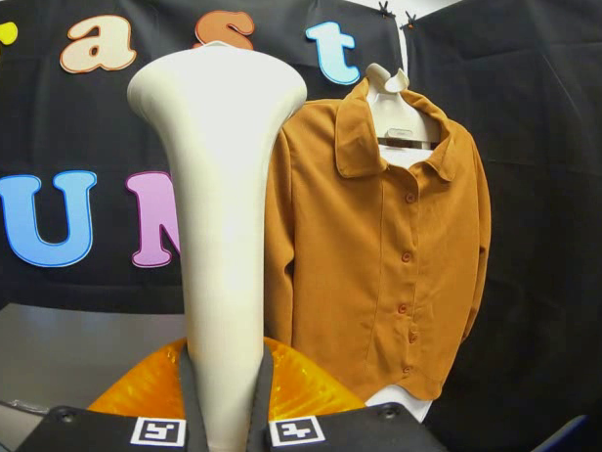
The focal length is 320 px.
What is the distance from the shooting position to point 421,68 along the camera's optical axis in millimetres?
1161

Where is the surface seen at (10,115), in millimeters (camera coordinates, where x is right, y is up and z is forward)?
(-835, 365, 593)

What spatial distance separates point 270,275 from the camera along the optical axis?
17.46 inches

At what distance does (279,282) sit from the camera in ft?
1.425

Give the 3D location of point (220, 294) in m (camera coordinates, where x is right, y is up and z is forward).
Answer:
(-0.027, -0.028, 0.106)

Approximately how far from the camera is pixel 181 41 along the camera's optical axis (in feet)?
2.598

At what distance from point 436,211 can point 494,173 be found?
23.69 inches

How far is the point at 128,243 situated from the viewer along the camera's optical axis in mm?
824

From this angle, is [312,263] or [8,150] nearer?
[312,263]

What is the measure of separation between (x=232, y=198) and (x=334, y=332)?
1.346ft

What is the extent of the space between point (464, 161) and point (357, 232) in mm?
257

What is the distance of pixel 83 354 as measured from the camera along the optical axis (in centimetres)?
36.7

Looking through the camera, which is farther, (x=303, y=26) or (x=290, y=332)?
(x=303, y=26)

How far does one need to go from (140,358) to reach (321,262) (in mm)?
310

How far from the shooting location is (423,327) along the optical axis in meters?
0.509

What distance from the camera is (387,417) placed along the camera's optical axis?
0.238 feet

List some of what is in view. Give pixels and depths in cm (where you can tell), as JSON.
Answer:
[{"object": "grey table", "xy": [56, 354], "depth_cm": 34.8}, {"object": "orange-brown buttoned shirt", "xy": [388, 247], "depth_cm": 47.3}, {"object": "cream-white garment steamer", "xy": [222, 227], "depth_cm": 10.6}, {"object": "white hanger", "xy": [398, 114]}]
